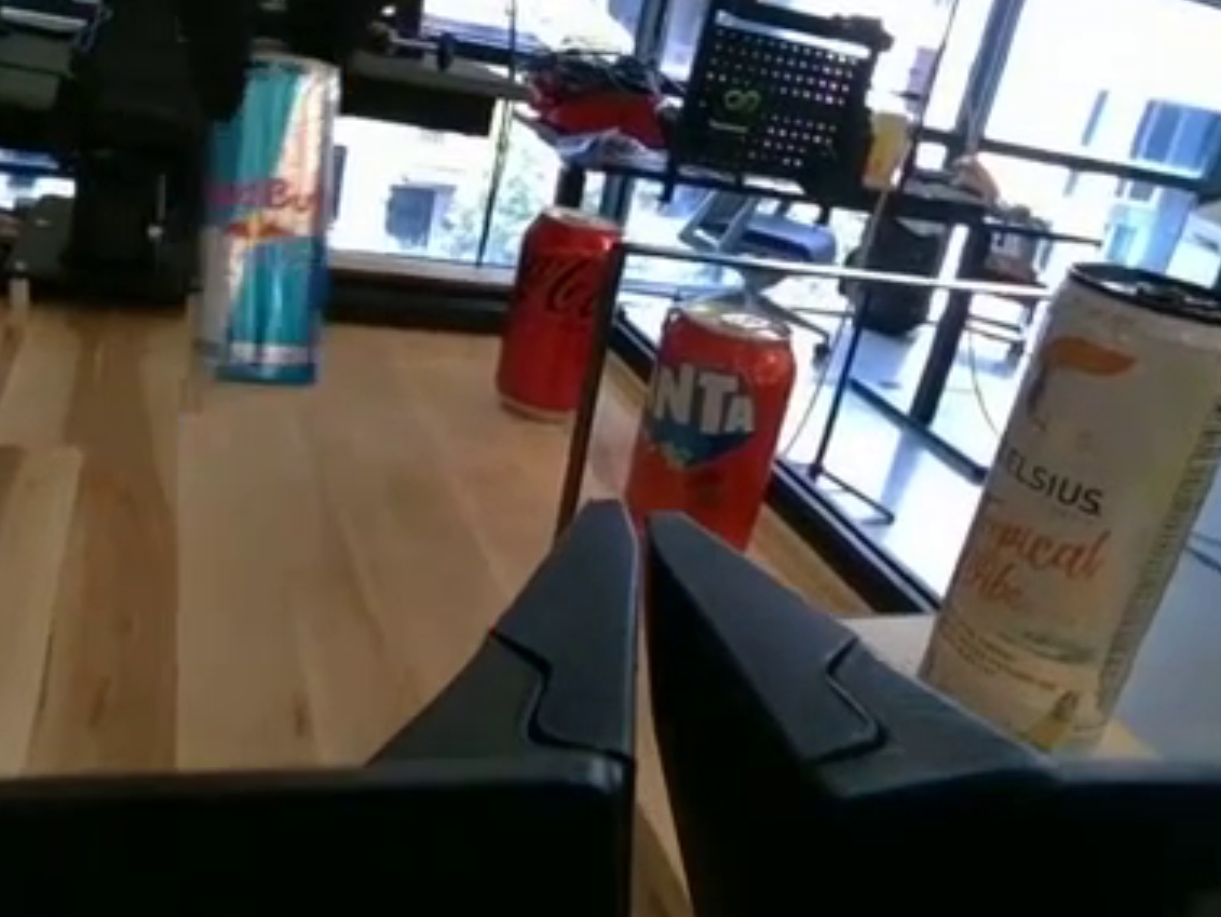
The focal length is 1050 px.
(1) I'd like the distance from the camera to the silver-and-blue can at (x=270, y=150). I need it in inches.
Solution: Maybe 16.6 inches.
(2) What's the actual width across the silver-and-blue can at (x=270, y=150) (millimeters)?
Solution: I'd say 48 millimeters.
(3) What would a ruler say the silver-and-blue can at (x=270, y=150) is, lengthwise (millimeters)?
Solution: Probably 133 millimeters.
